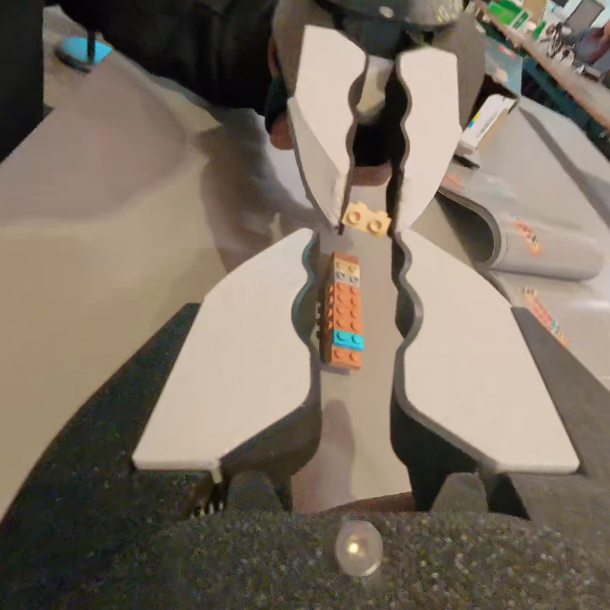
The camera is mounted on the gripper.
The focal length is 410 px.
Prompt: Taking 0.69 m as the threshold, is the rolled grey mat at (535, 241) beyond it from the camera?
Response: No

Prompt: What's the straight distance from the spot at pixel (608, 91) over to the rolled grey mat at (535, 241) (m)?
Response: 3.529

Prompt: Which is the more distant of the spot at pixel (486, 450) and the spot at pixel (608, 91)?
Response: spot at pixel (608, 91)

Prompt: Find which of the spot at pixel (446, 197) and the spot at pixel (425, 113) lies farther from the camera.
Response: spot at pixel (446, 197)

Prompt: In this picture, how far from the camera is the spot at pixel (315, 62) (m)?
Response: 0.158

